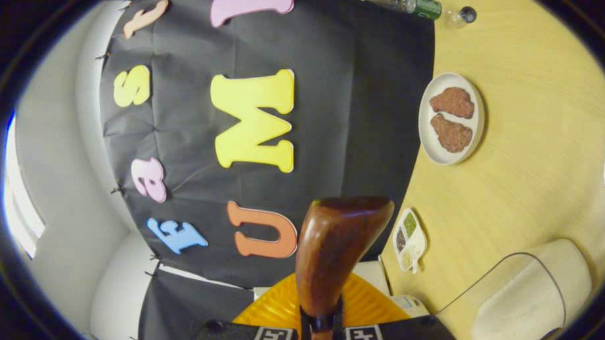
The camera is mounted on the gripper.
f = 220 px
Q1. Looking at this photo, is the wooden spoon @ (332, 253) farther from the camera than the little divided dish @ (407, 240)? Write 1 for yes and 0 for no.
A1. 0

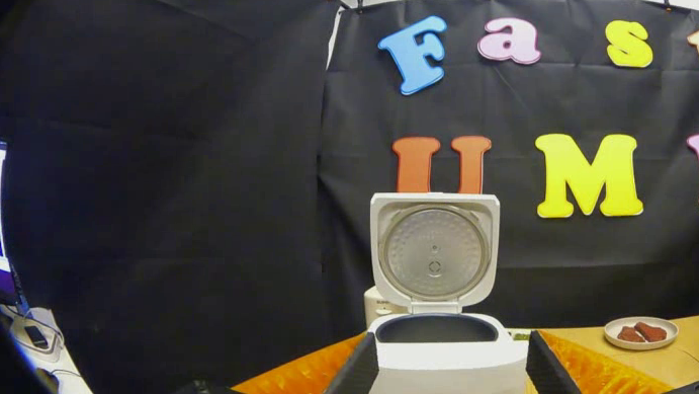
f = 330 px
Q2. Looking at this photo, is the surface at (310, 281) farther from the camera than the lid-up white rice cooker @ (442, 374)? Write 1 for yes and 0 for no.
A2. 1

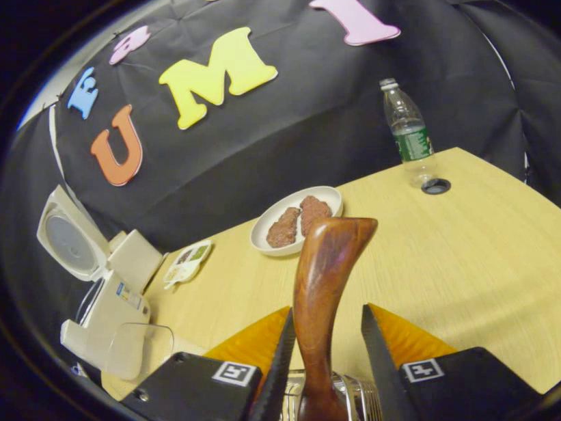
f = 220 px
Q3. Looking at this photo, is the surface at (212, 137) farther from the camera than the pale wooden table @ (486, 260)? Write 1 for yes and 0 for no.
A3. 1

